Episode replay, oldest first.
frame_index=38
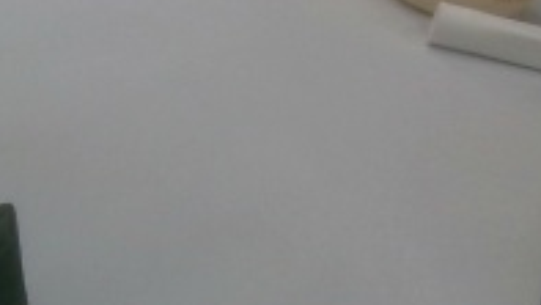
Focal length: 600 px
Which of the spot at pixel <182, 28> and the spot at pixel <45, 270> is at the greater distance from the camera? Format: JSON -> {"value": "spot at pixel <182, 28>"}
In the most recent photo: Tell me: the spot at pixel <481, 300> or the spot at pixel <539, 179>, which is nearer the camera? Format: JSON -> {"value": "spot at pixel <481, 300>"}
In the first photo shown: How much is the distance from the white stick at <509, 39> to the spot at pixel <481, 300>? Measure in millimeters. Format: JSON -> {"value_mm": 197}
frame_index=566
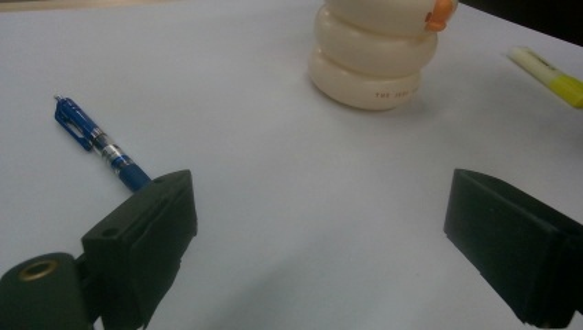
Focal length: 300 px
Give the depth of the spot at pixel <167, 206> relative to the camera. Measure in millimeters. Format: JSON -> {"value_mm": 70}
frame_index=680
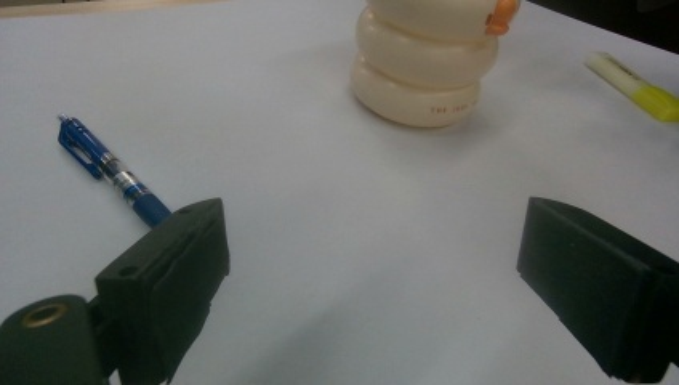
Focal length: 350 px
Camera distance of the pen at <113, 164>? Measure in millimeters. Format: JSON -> {"value_mm": 187}
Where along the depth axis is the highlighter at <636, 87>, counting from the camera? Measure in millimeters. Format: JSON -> {"value_mm": 339}
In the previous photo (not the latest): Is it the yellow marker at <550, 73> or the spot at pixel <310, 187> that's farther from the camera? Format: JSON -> {"value": "yellow marker at <550, 73>"}
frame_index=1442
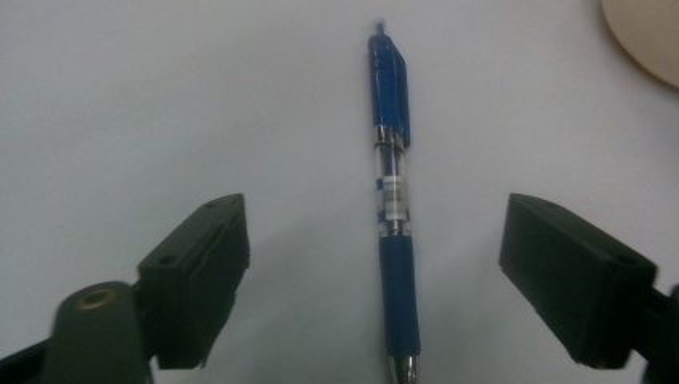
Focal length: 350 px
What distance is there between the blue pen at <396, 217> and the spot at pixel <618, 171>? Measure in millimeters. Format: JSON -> {"value_mm": 98}
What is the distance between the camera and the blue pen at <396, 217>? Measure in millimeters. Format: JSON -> {"value_mm": 128}
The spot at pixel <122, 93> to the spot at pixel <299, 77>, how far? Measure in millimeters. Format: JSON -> {"value_mm": 74}
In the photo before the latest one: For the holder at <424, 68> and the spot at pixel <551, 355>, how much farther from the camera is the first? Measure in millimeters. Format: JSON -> {"value_mm": 70}
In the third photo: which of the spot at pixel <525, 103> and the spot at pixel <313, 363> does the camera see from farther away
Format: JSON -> {"value": "spot at pixel <525, 103>"}
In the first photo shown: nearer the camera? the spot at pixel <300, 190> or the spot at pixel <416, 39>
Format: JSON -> {"value": "spot at pixel <300, 190>"}
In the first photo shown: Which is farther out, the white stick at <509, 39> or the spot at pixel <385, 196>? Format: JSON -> {"value": "white stick at <509, 39>"}
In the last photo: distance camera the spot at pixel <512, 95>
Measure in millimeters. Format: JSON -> {"value_mm": 152}
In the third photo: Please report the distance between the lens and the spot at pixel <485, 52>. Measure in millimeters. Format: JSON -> {"value_mm": 223}
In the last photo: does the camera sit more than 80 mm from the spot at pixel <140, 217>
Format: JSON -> {"value": true}
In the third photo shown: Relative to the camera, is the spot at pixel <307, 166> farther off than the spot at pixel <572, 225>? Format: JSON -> {"value": true}
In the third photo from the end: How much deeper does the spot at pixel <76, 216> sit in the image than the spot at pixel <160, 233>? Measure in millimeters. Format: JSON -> {"value_mm": 88}
